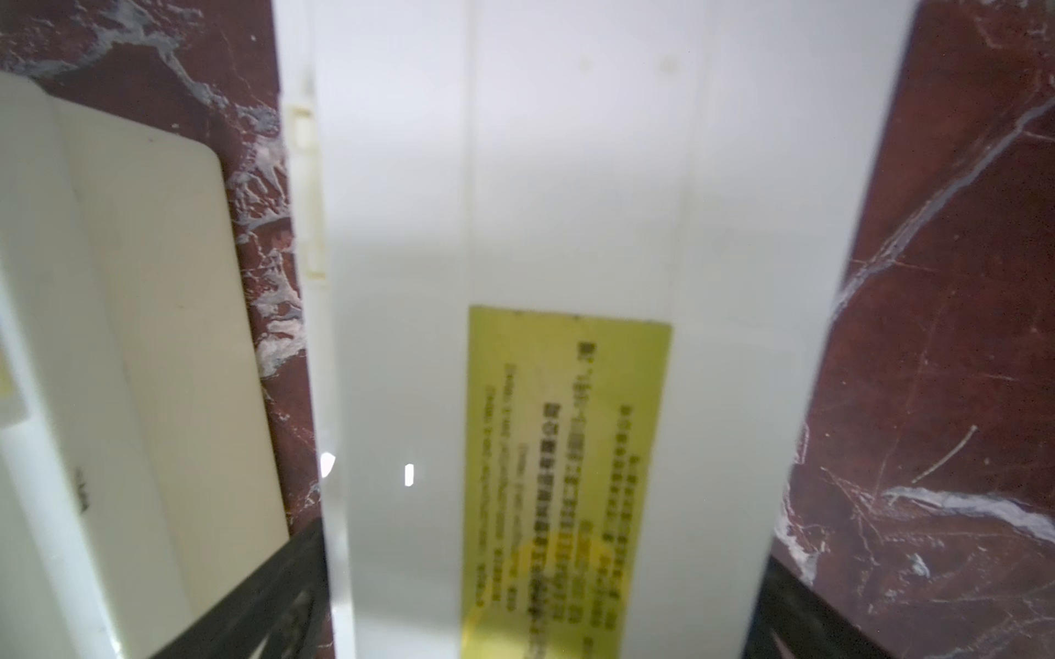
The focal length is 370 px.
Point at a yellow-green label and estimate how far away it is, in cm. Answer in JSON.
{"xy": [566, 376], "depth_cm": 5.9}
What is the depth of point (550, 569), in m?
0.067
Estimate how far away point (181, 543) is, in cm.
12.2
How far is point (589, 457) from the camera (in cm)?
6.2
